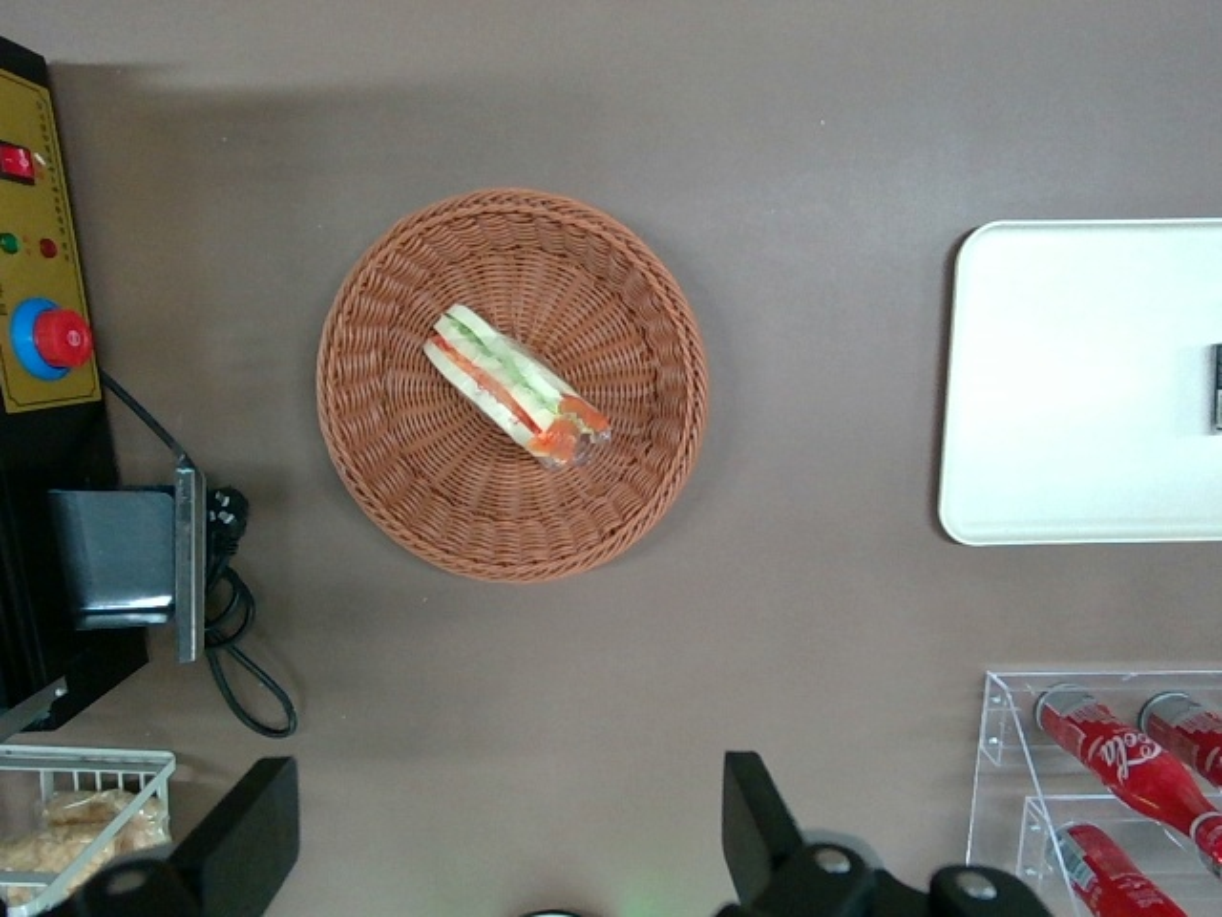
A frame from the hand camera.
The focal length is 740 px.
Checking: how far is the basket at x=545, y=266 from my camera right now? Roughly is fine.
575 millimeters
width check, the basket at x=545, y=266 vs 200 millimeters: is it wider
yes
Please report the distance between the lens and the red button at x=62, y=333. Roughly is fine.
527 millimeters
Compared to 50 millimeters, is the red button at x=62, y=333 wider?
no
